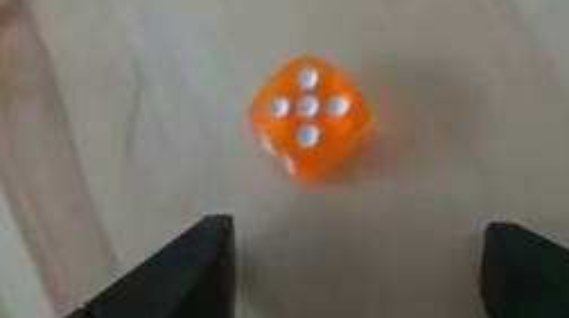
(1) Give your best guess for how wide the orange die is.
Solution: 17 mm
